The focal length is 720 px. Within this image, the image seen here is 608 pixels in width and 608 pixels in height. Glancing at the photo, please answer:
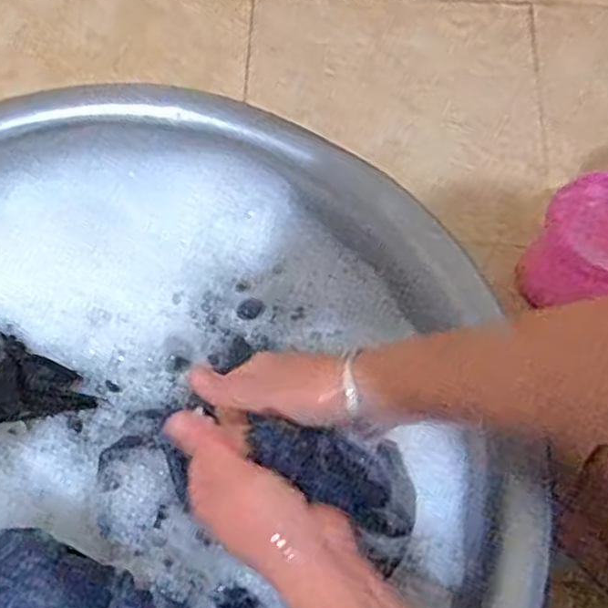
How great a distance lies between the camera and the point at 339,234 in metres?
0.564

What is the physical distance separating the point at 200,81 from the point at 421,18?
0.255 metres

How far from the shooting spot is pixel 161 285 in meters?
0.540

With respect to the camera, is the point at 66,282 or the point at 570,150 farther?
the point at 570,150

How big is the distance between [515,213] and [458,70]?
0.179 metres

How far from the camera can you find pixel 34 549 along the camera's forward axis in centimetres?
38.5

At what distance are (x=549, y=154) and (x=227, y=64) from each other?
0.341 m

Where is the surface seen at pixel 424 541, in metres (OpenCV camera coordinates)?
(0.078, 0.160, 0.492)

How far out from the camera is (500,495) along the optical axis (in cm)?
49.2

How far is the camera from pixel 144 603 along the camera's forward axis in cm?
40.3

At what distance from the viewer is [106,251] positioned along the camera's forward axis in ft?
1.770

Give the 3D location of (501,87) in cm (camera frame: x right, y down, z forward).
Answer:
(19.9, -22.3, 80.7)

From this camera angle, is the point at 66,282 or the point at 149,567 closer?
the point at 149,567

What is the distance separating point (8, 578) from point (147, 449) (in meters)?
0.124

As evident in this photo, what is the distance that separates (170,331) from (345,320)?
0.133 metres

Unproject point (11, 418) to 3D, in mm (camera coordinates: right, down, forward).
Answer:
(-206, 81, 477)

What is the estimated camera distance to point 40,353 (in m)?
0.500

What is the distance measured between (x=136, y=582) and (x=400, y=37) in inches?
25.41

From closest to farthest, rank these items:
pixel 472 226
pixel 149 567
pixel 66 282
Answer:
pixel 149 567
pixel 66 282
pixel 472 226

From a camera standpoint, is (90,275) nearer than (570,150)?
Yes

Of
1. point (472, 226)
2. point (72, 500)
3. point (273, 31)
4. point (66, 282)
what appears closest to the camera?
point (72, 500)

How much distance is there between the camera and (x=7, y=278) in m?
0.512

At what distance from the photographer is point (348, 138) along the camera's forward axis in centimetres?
75.1
